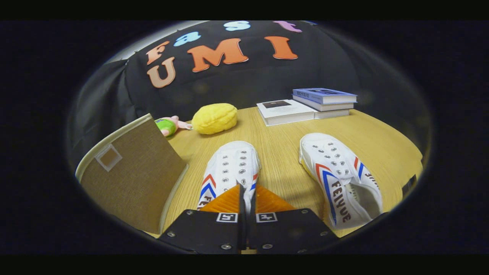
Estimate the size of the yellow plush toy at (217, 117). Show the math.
Actual span ≈ 15.2 cm
Edge pixels: (191, 124), (237, 112)
Apparent span = sqrt((237 - 191)^2 + (124 - 112)^2) = 48 px
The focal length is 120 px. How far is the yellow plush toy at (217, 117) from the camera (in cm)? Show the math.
Distance from the camera = focal length * actual span / apparent span = 120 * 15.2 / 48 = 38.0 cm
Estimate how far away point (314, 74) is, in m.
0.62
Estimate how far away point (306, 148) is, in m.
0.18
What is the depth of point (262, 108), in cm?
50.1
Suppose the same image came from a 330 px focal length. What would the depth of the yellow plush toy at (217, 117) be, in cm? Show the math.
Distance from the camera = focal length * actual span / apparent span = 330 * 15.2 / 48 = 104.5 cm
